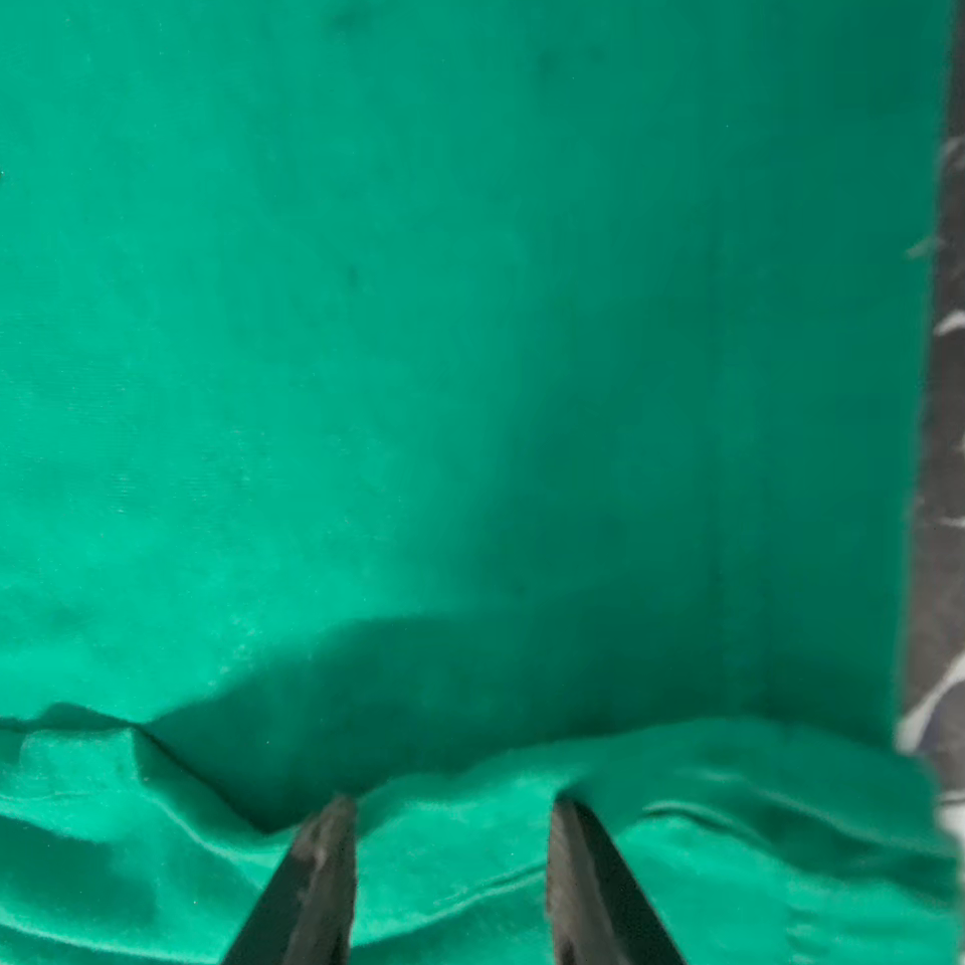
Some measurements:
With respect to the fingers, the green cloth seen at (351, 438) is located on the left.
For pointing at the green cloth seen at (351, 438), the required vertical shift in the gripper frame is up.
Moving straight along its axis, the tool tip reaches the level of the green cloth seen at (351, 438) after 3 centimeters.
